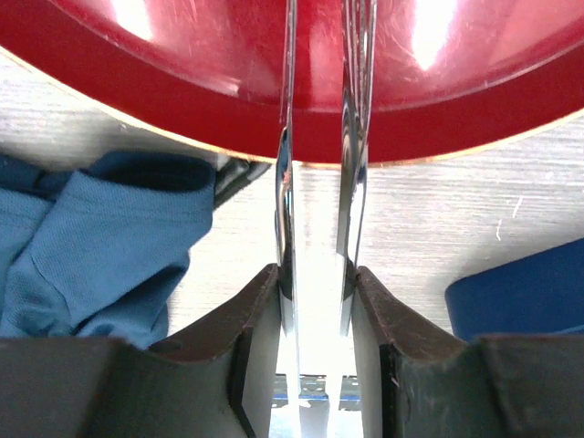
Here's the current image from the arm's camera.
(1) Not the pixel distance, the real one: how far is point (213, 189) from point (422, 330)?
Solution: 13.2 centimetres
(2) Not the pixel distance, the real one: how far is point (114, 73) from point (118, 194)?
Solution: 5.2 centimetres
(3) Not the pixel distance, the real one: how far is point (90, 30) from point (516, 262)?
Solution: 26.1 centimetres
(4) Work out how much farther point (477, 312) lies from the camera than point (114, 73) does.
Solution: 10.2 centimetres
(5) Please compare point (422, 330) and point (516, 262) and say which is nearer to the camera.
Solution: Point (422, 330)
(6) Which is farther away in this picture, point (118, 194) or point (90, 30)?
Solution: Point (118, 194)
(7) Camera distance of point (213, 189)?
Solution: 18.9 centimetres
